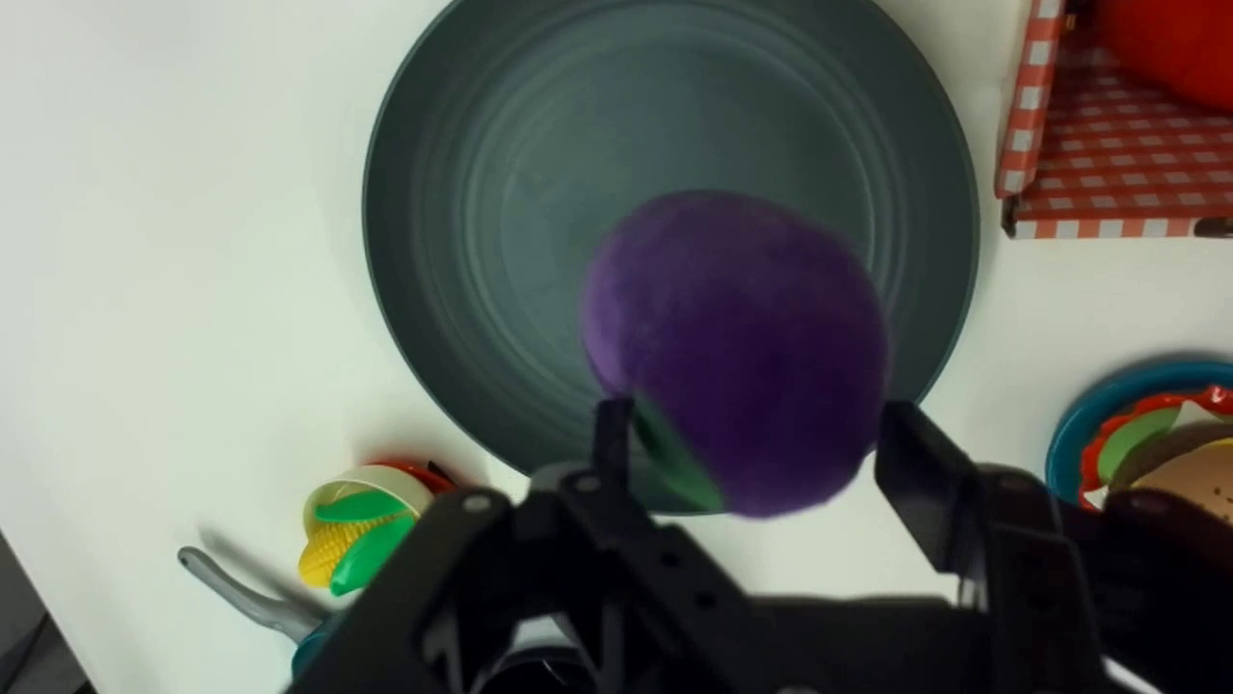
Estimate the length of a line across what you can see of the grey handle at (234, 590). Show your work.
Physical span ≈ 10.1 cm
Edges: (177, 556), (309, 634)
Span in the image = sqrt((309 - 177)^2 + (634 - 556)^2) = 153 px
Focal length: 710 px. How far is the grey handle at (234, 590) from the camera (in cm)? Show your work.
Distance = focal length * physical span / span in the image = 710 * 10.1 / 153 = 46.9 cm
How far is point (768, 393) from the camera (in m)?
0.142
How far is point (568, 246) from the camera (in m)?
0.328
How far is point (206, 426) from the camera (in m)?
0.435
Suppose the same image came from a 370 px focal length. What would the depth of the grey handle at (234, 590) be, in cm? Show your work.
Distance = focal length * physical span / span in the image = 370 * 10.1 / 153 = 24.4 cm
